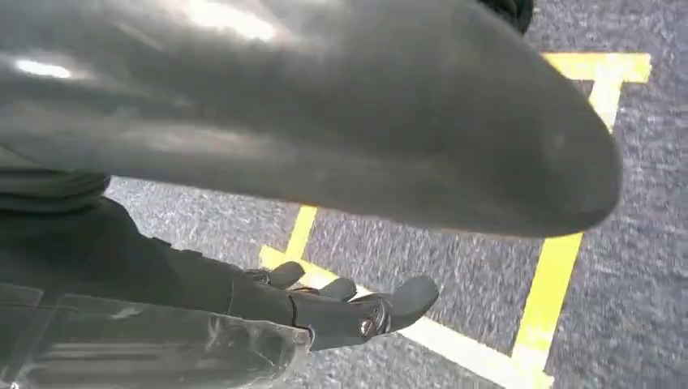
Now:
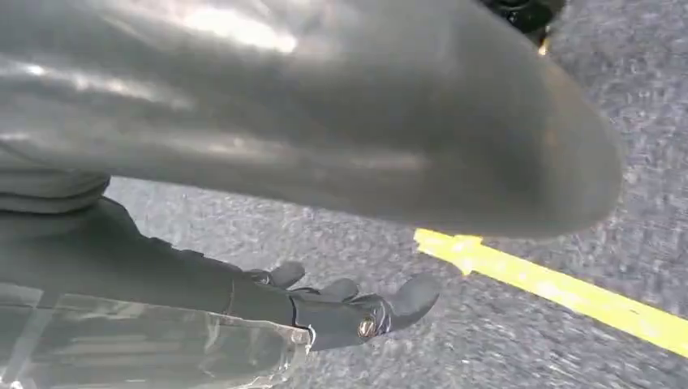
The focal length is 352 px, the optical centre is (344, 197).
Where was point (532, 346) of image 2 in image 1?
out of view
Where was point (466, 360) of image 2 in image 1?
out of view
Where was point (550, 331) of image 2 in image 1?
out of view
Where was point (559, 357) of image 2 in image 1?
out of view
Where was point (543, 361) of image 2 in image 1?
out of view
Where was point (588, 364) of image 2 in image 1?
out of view
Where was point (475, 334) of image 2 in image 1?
out of view
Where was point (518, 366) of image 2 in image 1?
out of view
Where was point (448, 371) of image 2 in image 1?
out of view
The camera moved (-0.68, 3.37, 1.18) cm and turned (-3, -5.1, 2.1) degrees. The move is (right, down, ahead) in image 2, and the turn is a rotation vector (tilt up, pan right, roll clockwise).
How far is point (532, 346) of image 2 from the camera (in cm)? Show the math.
In image 1: out of view, so can't triangulate
Depth by eye ≈ 25.0 cm
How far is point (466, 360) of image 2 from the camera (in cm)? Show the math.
In image 1: out of view, so can't triangulate
Depth by eye ≈ 27.5 cm
